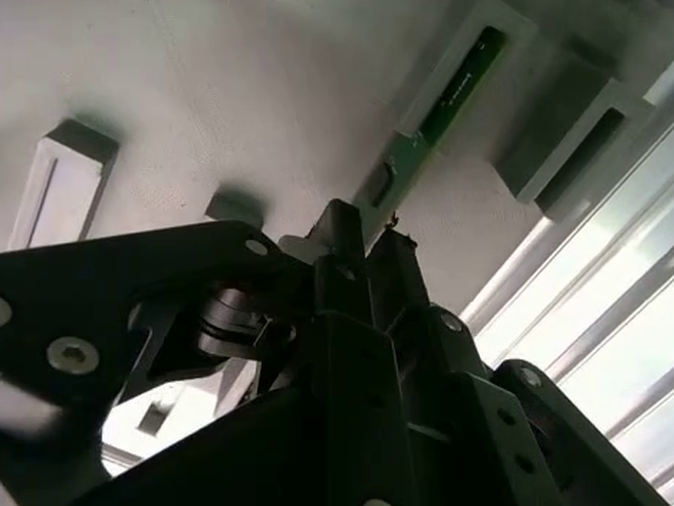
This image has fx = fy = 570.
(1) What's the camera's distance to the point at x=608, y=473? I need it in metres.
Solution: 0.097 m
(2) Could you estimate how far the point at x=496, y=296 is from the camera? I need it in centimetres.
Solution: 19.9 cm
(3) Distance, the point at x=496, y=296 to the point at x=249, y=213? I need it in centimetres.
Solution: 9.0 cm
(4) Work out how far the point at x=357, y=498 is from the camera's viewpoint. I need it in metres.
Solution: 0.063 m
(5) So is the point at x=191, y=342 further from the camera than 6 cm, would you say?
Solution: yes
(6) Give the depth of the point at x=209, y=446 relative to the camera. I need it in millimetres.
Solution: 70 mm
